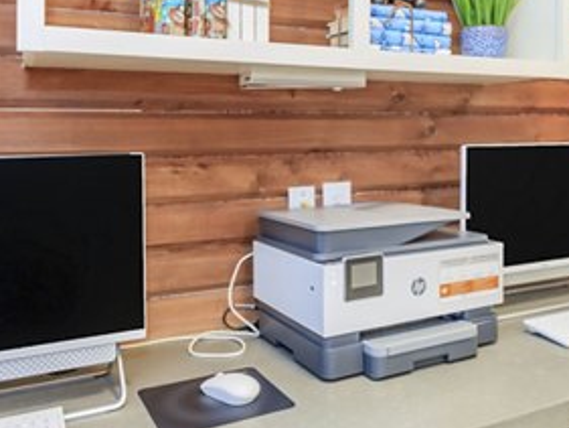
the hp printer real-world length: 1.3 feet.
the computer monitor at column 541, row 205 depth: 5.2 feet.
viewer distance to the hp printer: 4.0 feet.
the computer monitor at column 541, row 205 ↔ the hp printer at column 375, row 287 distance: 1.7 feet.
